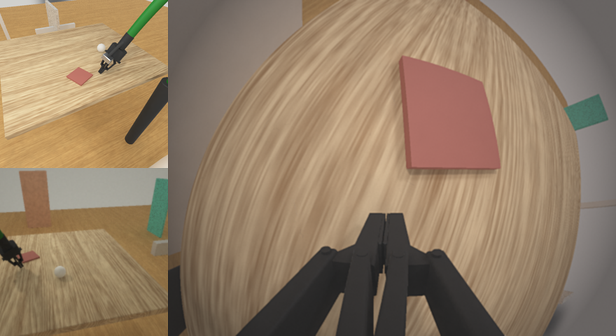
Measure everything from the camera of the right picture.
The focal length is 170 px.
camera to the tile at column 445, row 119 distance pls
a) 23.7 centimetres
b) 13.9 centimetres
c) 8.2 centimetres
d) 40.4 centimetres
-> b) 13.9 centimetres
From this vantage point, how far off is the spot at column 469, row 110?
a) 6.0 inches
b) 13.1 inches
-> a) 6.0 inches
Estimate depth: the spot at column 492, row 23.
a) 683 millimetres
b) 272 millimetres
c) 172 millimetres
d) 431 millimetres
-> b) 272 millimetres
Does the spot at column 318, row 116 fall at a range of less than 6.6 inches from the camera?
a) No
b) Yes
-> b) Yes
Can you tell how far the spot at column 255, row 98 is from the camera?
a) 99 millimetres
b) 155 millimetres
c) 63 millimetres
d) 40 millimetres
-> a) 99 millimetres
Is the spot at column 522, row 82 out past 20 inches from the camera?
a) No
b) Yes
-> a) No
